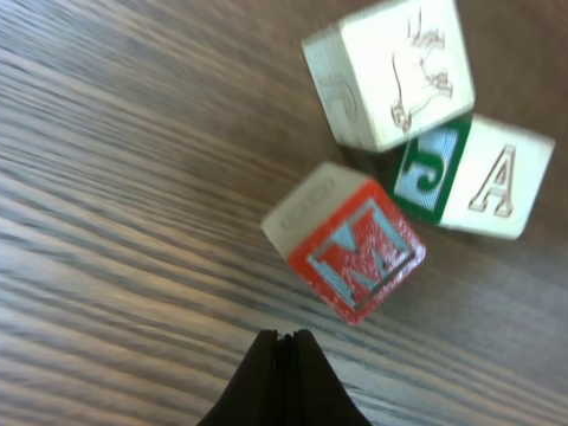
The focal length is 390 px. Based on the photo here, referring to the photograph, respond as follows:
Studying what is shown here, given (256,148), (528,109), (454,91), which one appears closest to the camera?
(454,91)

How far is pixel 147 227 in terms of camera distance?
0.112 metres

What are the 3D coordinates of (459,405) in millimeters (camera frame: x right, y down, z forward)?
(78, 85, 167)

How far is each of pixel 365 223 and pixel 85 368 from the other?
0.315 ft

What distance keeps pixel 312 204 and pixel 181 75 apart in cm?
5.0

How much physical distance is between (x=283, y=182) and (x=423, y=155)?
4.2 centimetres

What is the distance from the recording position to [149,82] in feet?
0.337

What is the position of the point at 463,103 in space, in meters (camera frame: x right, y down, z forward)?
(0.045, -0.027, 0.095)

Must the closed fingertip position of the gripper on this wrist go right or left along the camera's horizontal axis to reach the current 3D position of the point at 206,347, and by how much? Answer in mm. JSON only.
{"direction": "left", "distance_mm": 26}

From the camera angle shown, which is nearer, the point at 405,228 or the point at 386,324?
the point at 405,228

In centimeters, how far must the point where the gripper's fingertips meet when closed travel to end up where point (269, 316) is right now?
3.6

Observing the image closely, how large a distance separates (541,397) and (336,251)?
16.0 cm

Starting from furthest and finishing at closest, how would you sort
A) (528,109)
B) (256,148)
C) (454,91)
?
(528,109), (256,148), (454,91)

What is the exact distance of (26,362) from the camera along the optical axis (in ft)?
0.372

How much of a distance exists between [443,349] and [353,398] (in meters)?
0.042

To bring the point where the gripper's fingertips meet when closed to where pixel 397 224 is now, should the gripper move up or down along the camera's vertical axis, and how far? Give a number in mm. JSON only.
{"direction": "up", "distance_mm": 31}

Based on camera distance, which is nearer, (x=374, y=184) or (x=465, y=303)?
(x=374, y=184)

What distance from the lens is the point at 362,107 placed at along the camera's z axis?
0.296ft

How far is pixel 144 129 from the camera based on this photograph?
10.5 cm

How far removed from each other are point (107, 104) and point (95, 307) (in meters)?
0.059

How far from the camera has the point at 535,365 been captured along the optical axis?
0.568 feet

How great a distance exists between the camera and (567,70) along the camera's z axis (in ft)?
0.448

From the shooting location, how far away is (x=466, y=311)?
154mm

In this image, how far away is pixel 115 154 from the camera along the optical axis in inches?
4.13

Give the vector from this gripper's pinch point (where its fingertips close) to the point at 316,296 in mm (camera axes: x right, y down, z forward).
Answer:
(11, -5, 38)

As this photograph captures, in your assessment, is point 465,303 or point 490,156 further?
point 465,303

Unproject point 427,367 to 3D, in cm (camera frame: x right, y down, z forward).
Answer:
(5.9, 6.3, 15.6)
